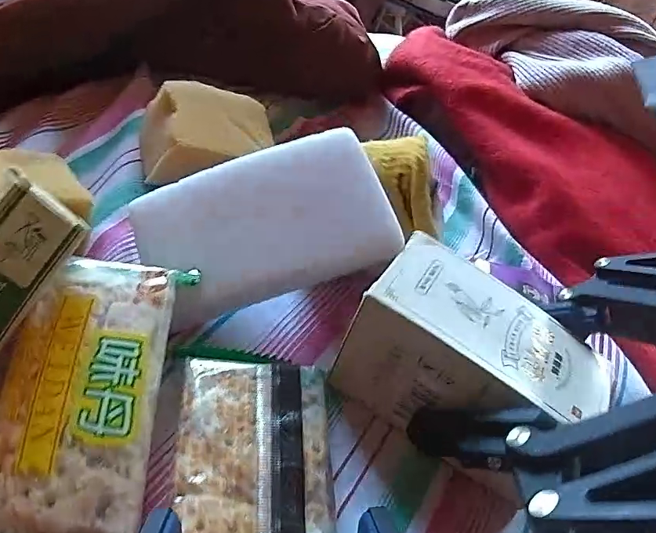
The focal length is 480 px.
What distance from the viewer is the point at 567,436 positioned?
0.369ft

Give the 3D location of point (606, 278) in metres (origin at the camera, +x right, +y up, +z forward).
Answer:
(0.116, 0.002, 0.179)

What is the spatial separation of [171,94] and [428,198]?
5.30 inches

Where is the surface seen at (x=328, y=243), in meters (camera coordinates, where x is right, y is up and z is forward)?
(0.000, 0.008, 0.171)

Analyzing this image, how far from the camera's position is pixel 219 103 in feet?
0.788

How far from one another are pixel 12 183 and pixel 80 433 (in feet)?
0.252

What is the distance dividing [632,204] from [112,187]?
32.5cm

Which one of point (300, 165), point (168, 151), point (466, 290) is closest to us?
point (466, 290)

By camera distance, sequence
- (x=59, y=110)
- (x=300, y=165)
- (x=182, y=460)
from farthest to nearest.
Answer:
(x=59, y=110) > (x=300, y=165) > (x=182, y=460)

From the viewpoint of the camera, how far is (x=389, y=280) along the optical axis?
155 millimetres

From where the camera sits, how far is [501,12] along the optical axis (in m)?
0.380

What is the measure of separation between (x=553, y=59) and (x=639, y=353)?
0.840 feet

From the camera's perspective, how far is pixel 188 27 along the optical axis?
0.310m

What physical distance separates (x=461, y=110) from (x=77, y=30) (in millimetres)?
263

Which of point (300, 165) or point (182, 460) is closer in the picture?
point (182, 460)

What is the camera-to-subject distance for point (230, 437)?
13.1cm

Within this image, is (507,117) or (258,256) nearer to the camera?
(258,256)

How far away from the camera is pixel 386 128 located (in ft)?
1.204

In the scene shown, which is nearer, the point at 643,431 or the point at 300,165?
the point at 643,431

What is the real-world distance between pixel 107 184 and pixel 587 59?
0.375 metres

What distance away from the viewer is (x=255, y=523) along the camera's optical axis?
115 mm

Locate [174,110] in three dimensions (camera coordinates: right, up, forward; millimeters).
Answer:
(-72, 80, 223)

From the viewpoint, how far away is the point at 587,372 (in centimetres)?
15.6
